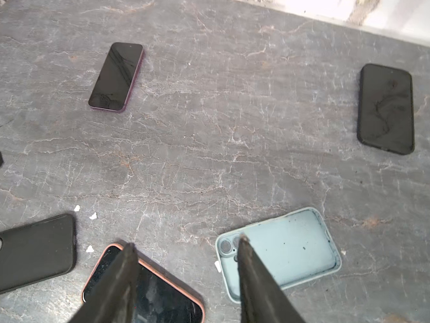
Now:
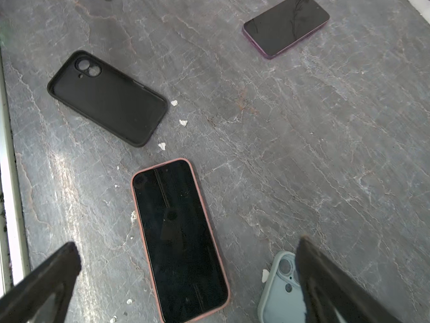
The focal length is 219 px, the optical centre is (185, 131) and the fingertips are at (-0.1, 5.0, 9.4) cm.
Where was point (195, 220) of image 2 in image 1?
[147, 280]
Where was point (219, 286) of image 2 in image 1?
[192, 309]
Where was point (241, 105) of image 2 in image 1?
[126, 163]
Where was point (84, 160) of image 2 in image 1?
out of view
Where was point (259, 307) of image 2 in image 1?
[226, 292]
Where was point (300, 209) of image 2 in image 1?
[210, 196]
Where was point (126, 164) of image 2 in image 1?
[72, 290]
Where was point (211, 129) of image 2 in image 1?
[116, 200]
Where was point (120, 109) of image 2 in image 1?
[38, 254]
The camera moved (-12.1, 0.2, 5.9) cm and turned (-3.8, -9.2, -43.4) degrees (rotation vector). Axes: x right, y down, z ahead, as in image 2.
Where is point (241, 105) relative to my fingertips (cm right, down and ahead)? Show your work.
In image 1: (126, 163)
Lens distortion: small
Without the rotation = (126, 163) rotated by (3.8, 9.2, 43.4) degrees = (159, 114)
Parallax in x = 159 - 241 = -82 px
Pixels from centre = 159 - 185 = -26 px
Depth = (focal length * move right - pixels from centre * move ahead) / parallax = (219 * (-12.1) - (-26) * 5.9) / (-82) = (-2649.9 - (-153.4)) / (-82) = -2496.5 / (-82) = 30.4 cm
Right of the camera ~ 7.8 cm
Down from the camera ~ -3.3 cm
Offset = (right, down, depth) - fingertips = (7.8, -3.3, 30.4) - (-0.1, 5.0, 9.4) = (7.9, -8.3, 21.0) cm
Would closing now pinch that exact spot? no
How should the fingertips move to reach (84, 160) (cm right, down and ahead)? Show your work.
In image 1: out of view, so can't triangulate
Estimated depth ~ 26.4 cm
Right of the camera = (x - centre x) * depth / focal length = (84 - 185) * 26.4 / 219 = -12.2 cm
Down from the camera = (y - centre y) * depth / focal length = (160 - 131) * 26.4 / 219 = 3.5 cm
Offset = (right, down, depth) - fingertips = (-12.2, 3.5, 26.4) - (-0.1, 5.0, 9.4) = (-12.1, -1.5, 17.0) cm
Would closing now pinch that exact spot? no
